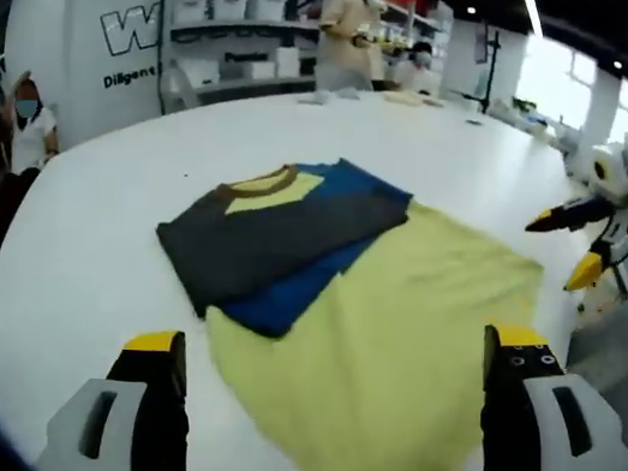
If you measured straight from the point at (504, 67) to the point at (177, 168) with a ruler, what would you get (cm)?
605.5 cm.
How far is the point at (177, 168) from me, looking through this camera (cm)?
41.7 cm.
How far does the camera sit from the point at (231, 71) (cm)?
215.2 cm.
Please tell me the depth of the point at (504, 67) as seen from the camera. (in cm)
329.9 cm.
From where the camera sits, does the point at (452, 226) lie nearer than the point at (197, 89)?
Yes.
From where this photo was taken, how far away is the point at (129, 142) (cm)?
54.8 cm.
Tell me how far it is between the point at (372, 403) and the point at (231, 71). (in cm)
284.2 cm.
